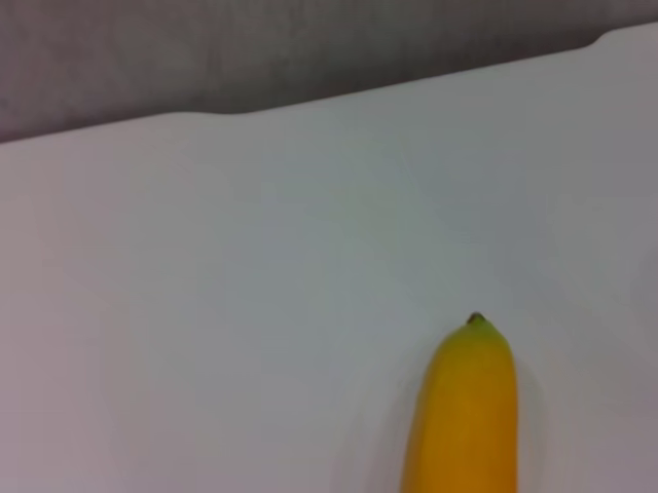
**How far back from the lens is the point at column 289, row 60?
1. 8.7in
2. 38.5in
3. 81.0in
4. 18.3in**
4. 18.3in

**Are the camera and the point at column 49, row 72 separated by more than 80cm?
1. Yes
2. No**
2. No

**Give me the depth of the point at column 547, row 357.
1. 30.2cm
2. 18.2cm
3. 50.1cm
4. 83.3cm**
1. 30.2cm

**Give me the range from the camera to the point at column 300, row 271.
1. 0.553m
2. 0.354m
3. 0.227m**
2. 0.354m

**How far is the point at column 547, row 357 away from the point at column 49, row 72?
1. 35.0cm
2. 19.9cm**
1. 35.0cm

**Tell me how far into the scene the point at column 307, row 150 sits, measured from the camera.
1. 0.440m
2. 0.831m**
1. 0.440m

